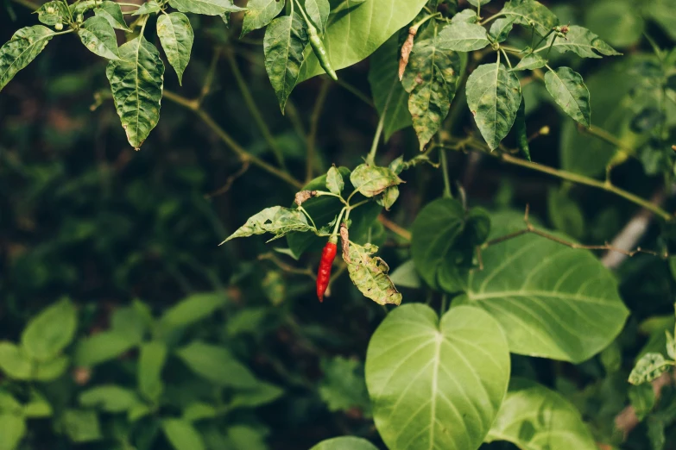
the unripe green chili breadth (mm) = 6
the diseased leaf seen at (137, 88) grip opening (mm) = 25
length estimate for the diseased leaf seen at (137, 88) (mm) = 53
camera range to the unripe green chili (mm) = 459
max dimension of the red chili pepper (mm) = 33
